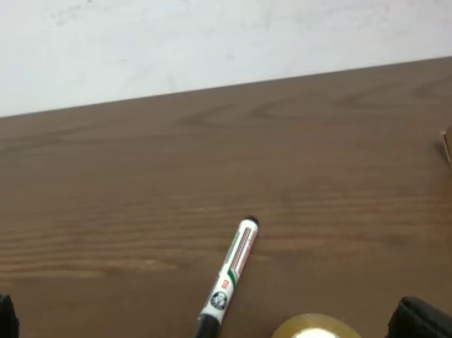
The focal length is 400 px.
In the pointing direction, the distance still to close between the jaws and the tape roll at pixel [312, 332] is 10 centimeters.
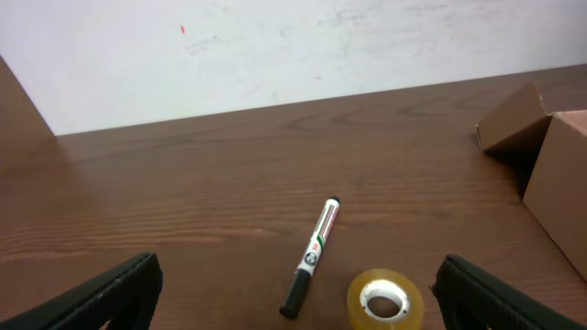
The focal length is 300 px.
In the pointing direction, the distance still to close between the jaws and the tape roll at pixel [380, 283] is 10 centimeters.
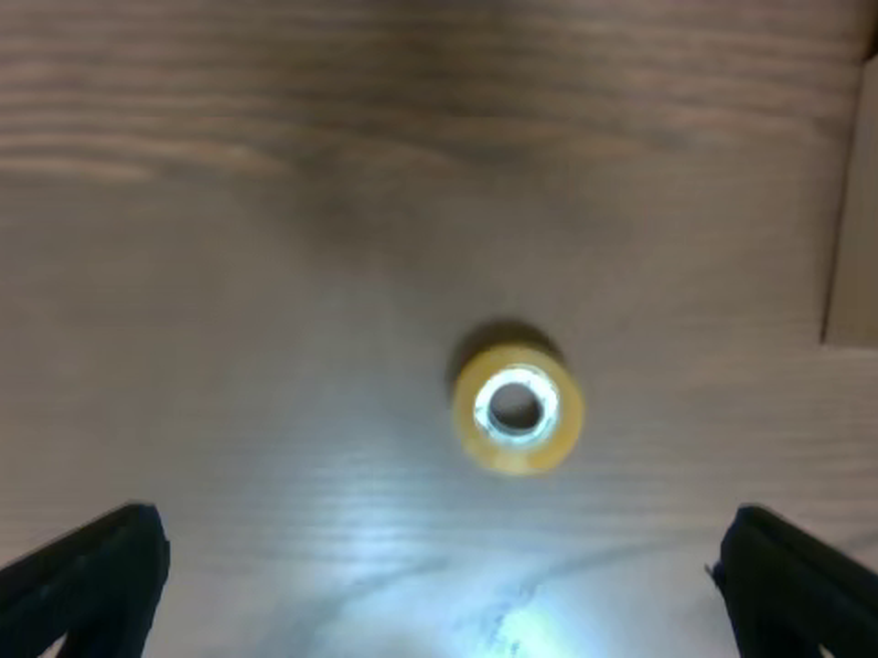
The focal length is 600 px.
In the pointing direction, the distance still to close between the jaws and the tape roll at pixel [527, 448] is 14 centimeters.
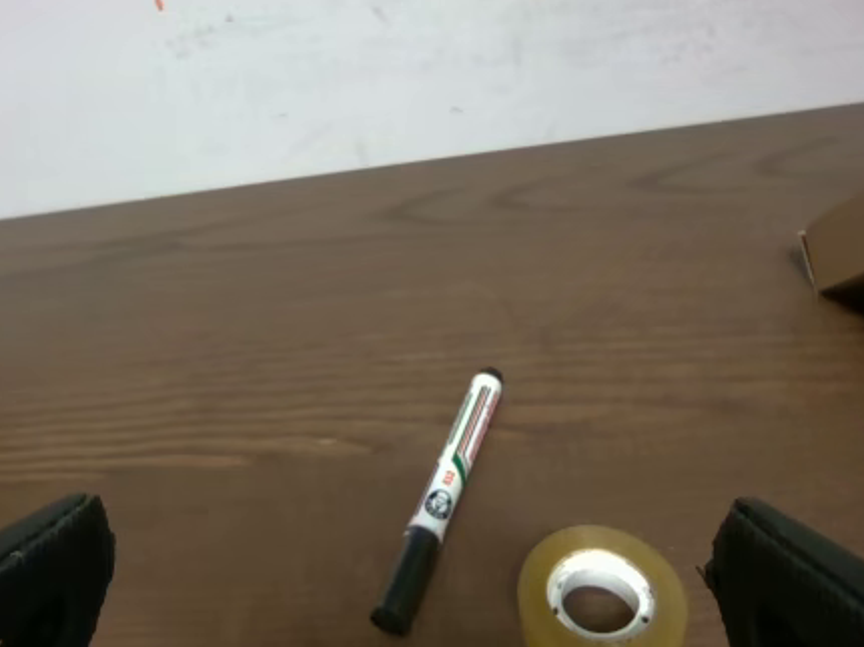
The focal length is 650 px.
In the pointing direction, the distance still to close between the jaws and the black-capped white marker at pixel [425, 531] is 12 centimeters.
